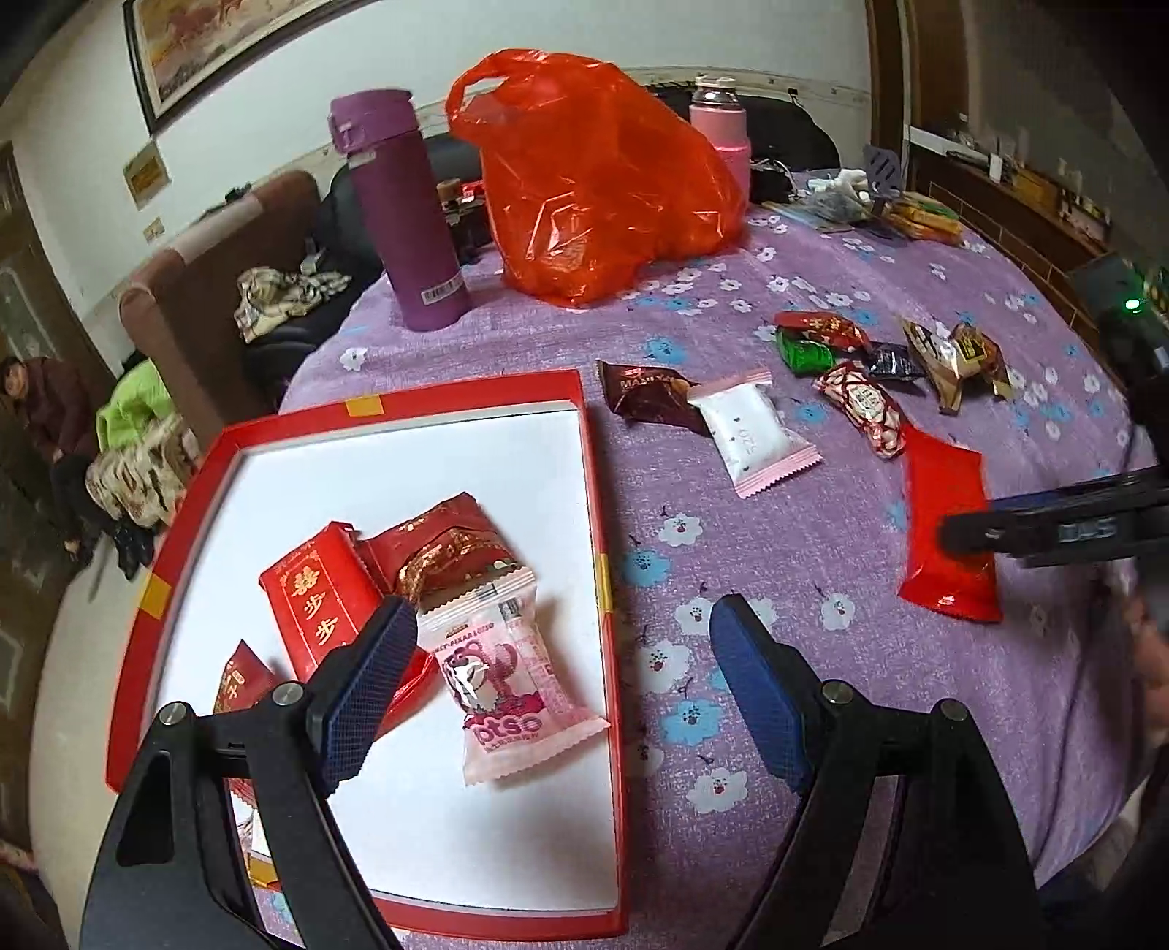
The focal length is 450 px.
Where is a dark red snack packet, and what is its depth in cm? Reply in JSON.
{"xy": [639, 394], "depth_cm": 24.2}
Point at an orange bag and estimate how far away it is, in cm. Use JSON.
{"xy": [598, 183], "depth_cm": 30.4}
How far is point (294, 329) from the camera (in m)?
1.02
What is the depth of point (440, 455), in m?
0.25
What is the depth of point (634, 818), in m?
0.12
